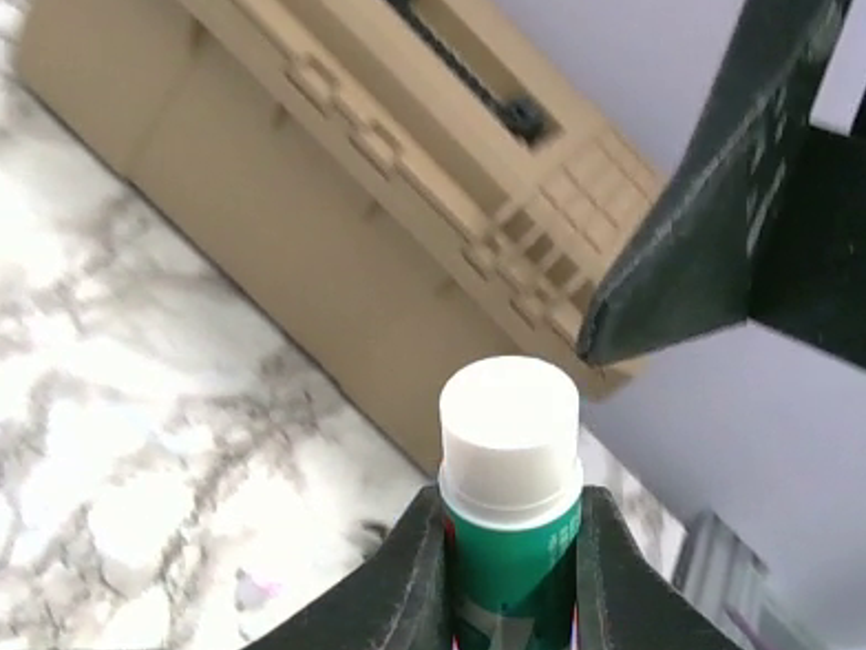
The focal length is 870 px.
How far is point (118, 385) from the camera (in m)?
0.497
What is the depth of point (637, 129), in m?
0.713
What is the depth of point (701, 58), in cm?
67.2
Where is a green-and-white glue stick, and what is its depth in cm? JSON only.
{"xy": [511, 410], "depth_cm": 10.9}
